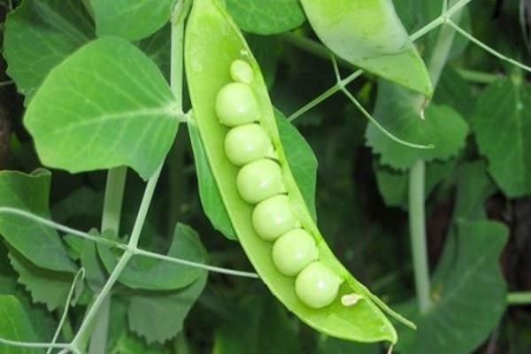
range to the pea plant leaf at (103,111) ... 0.33 m.
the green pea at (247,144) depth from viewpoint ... 0.34 m.
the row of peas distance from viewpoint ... 0.34 m.
